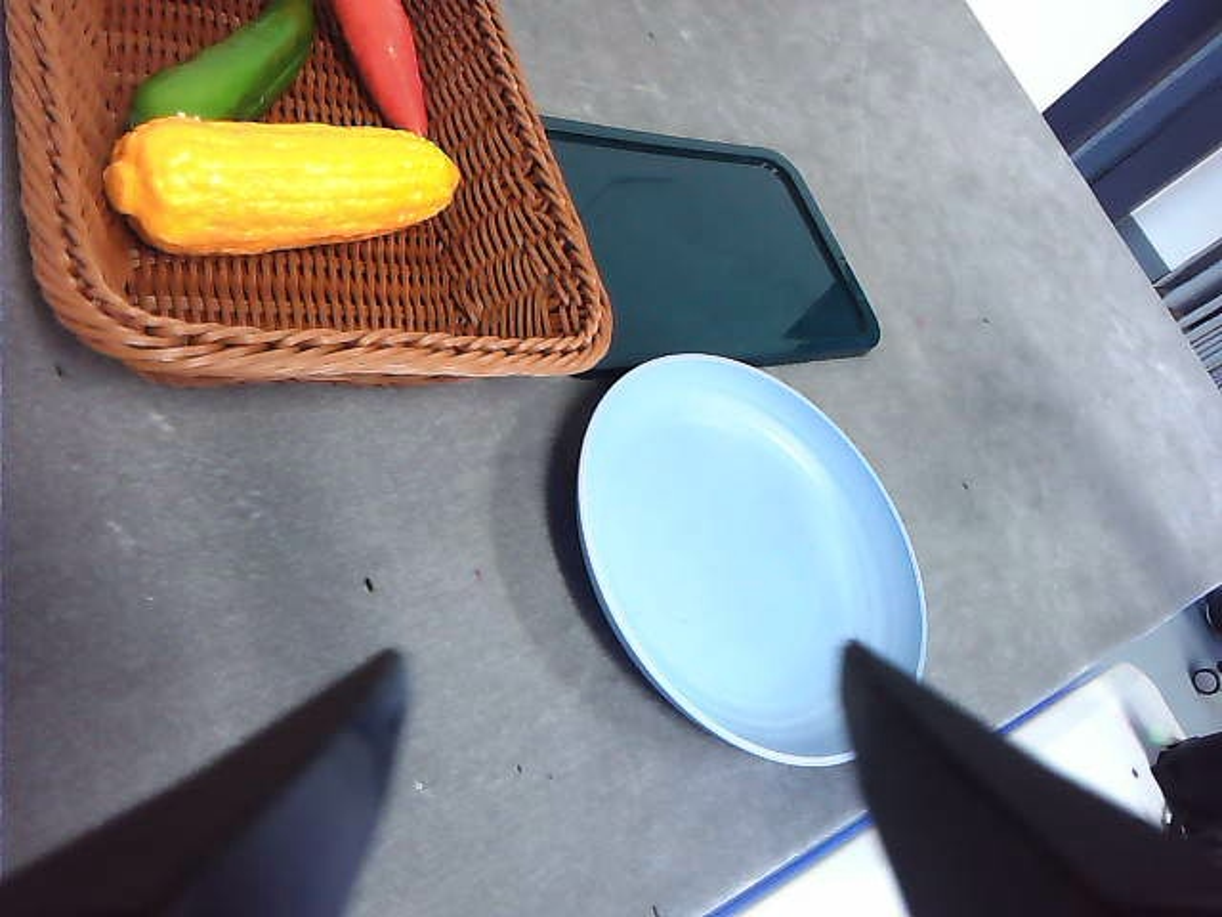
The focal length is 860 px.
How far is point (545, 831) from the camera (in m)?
0.308
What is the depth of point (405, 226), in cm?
36.2
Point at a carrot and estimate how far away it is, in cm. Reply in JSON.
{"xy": [382, 56], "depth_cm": 39.3}
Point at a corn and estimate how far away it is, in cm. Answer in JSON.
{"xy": [281, 184], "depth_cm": 30.8}
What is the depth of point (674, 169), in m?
0.545
